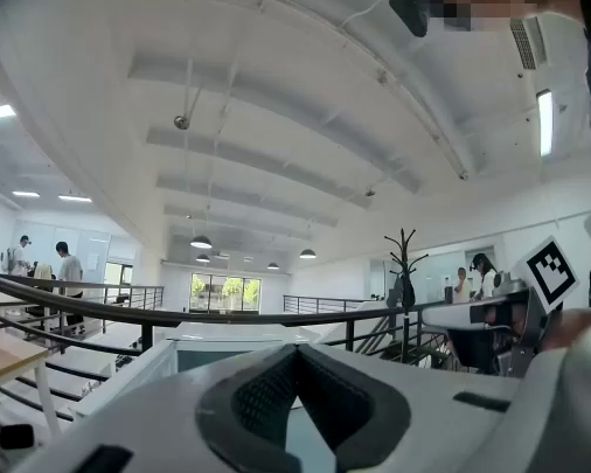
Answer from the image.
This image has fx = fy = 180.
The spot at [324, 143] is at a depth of 3.14 m.
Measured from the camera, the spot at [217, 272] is 5.54 m away.
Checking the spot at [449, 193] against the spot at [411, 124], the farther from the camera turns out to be the spot at [449, 193].
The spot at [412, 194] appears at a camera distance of 4.27 m.
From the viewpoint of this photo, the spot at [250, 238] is 6.19 m away.
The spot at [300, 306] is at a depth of 5.52 m.
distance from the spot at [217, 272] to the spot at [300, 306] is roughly 3.02 m
